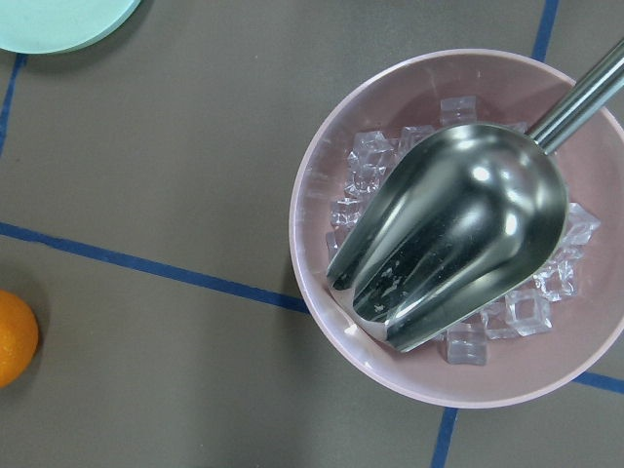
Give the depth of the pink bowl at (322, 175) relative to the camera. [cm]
That's 28.7 cm.
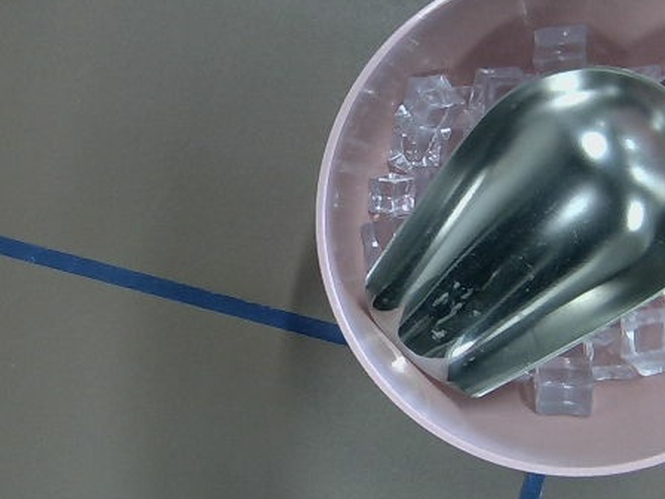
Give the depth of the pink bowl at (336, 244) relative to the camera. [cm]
That's 28.1 cm.
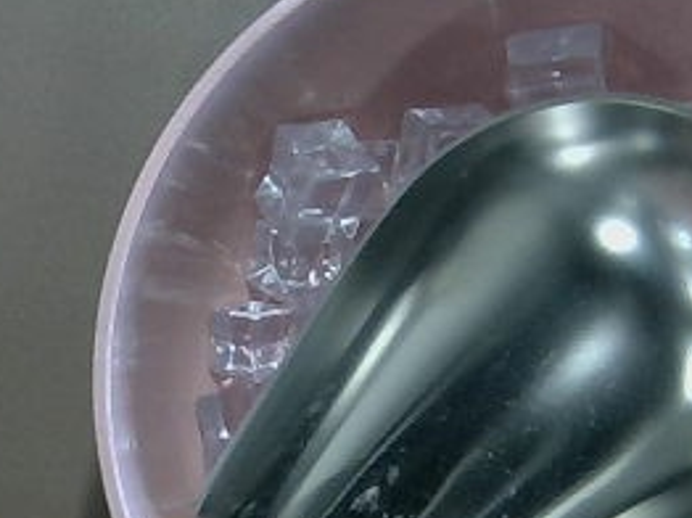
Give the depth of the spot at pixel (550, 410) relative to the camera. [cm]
That's 26.3 cm.
